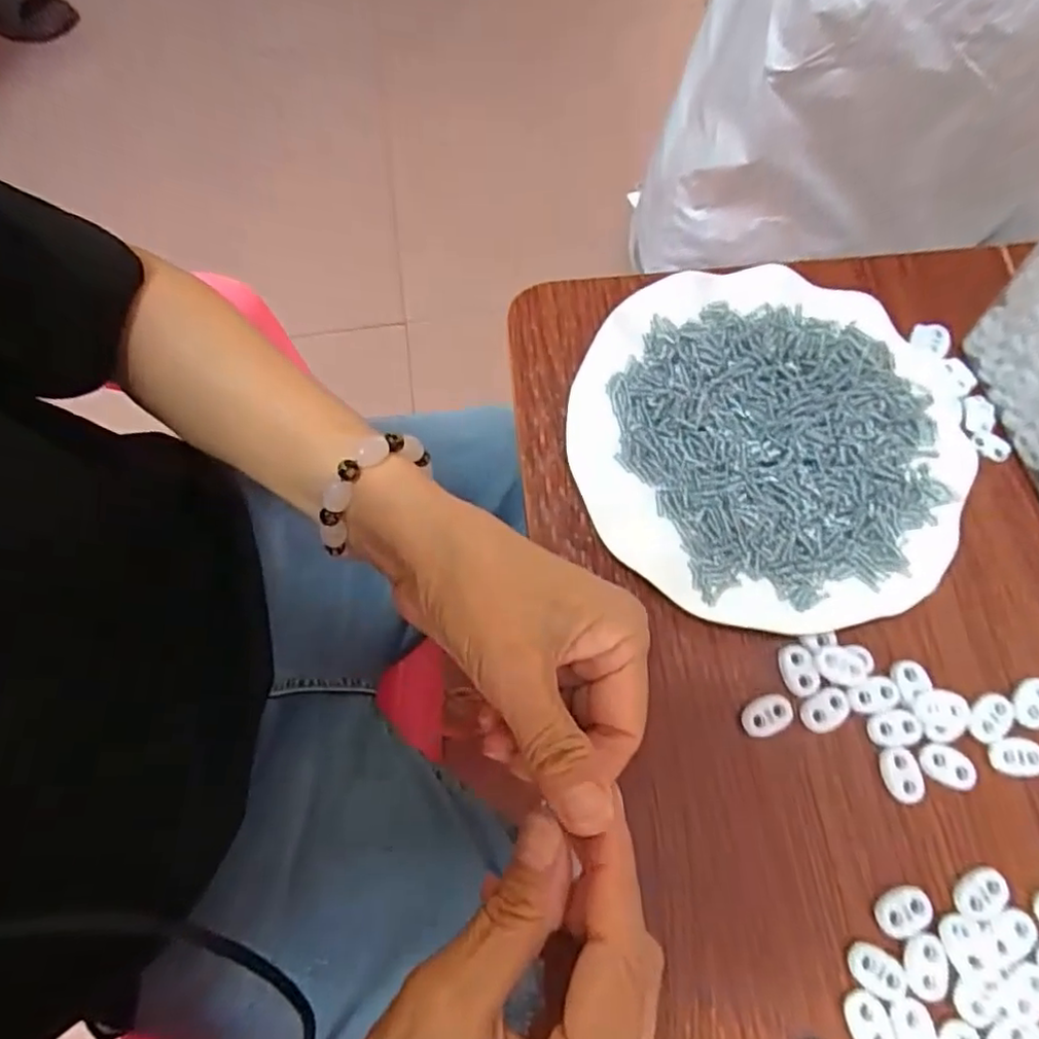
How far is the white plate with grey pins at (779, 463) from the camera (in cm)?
31.8
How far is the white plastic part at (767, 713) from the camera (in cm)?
28.8
